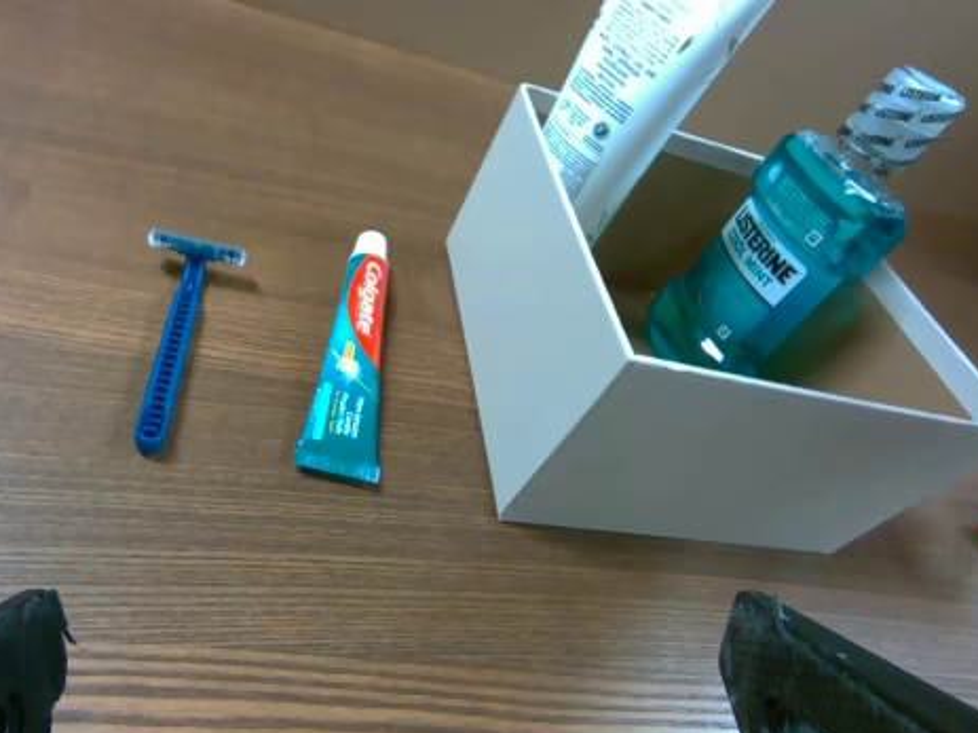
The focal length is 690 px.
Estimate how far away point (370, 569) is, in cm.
25.4
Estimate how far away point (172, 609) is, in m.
0.22
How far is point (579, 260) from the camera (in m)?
0.25
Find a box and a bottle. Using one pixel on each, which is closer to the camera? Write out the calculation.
Box: at (643, 444), depth: about 24.8 cm
Bottle: at (816, 224), depth: about 30.7 cm
Compare the depths: 24.8 < 30.7
Closer to the camera: box
